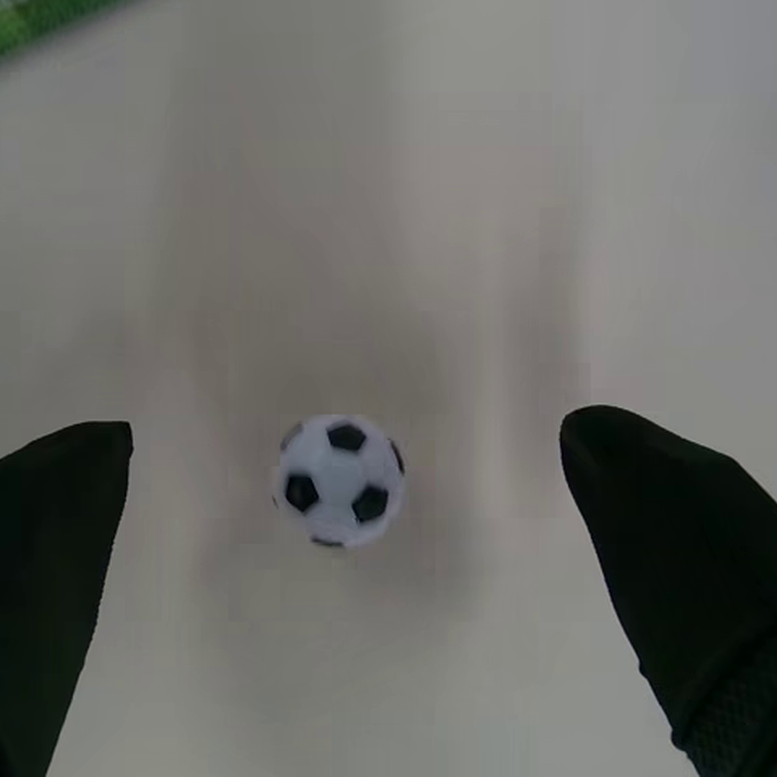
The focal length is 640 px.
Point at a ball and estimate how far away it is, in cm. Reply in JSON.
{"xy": [340, 479], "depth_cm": 9.9}
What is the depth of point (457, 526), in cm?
12.0
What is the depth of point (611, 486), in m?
0.084
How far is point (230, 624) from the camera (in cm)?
10.2
